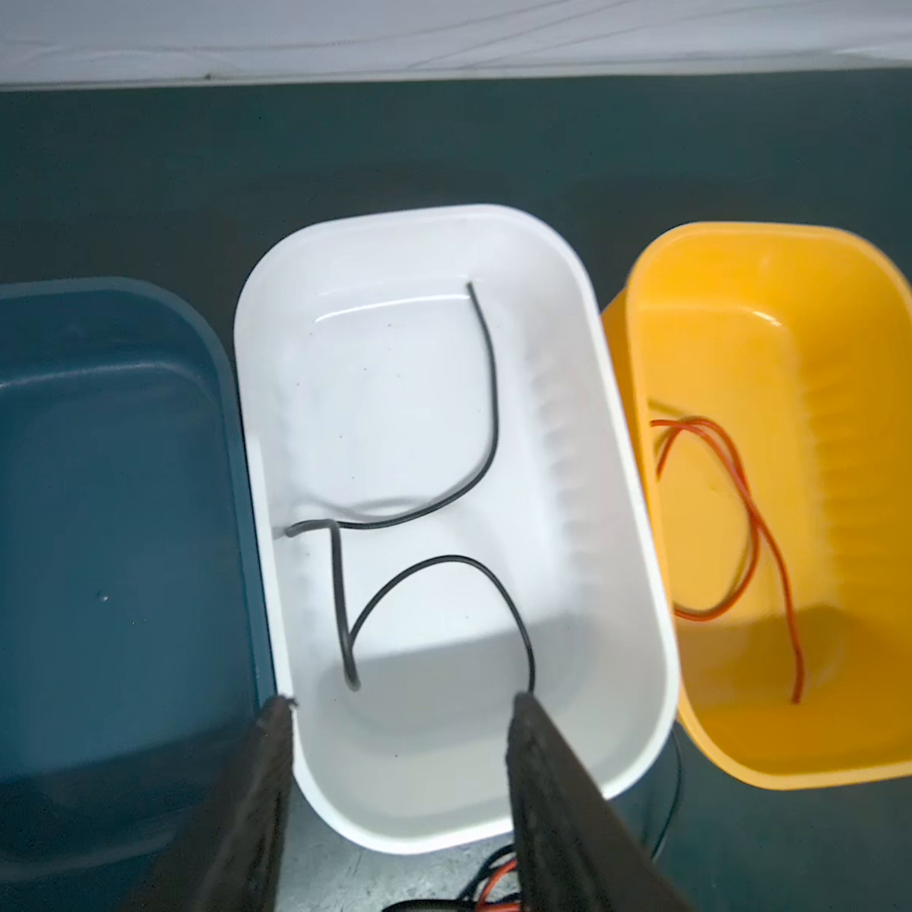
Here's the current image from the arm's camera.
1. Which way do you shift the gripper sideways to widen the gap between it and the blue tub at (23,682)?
right
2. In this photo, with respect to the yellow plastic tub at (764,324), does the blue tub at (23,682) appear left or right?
left
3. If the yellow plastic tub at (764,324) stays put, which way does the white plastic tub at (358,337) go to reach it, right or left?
right
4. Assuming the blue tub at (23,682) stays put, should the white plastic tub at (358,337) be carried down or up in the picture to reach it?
down
